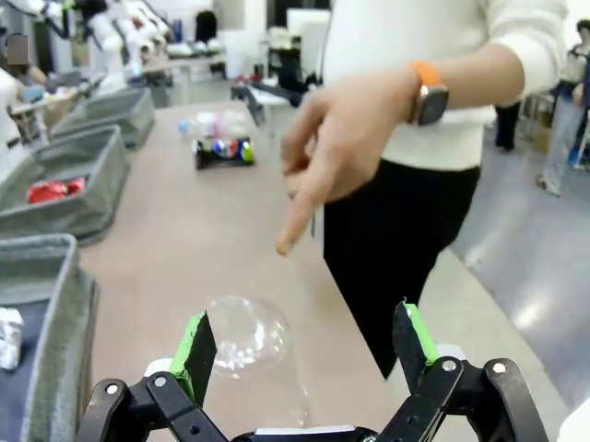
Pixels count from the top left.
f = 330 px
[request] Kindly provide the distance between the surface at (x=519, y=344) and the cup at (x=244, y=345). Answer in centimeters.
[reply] 149.8cm
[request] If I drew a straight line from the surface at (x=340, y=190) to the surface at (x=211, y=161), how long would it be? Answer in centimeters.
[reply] 40.3cm
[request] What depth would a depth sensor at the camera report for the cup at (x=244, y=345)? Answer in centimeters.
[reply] 30.0cm
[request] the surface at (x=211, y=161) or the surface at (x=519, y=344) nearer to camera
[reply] the surface at (x=211, y=161)
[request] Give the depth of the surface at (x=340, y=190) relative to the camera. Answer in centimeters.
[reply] 26.1cm
